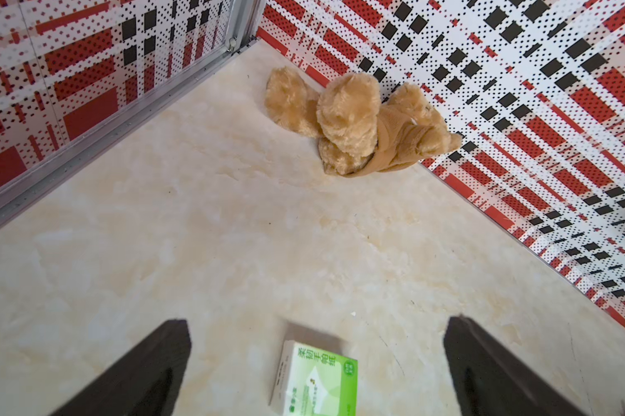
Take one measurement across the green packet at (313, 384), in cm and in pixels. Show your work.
True span ≈ 7.8 cm
Edge pixels: (276, 376), (356, 394)
Span in the image = sqrt((356 - 276)^2 + (394 - 376)^2) = 82 px
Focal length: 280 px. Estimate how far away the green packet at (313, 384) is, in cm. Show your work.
Distance = focal length * true span / span in the image = 280 * 7.8 / 82 = 26.6 cm
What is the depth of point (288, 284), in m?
0.317
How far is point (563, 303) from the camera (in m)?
0.556
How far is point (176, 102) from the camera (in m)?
0.367
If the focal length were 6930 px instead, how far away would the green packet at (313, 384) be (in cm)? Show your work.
Distance = focal length * true span / span in the image = 6930 * 7.8 / 82 = 659.2 cm
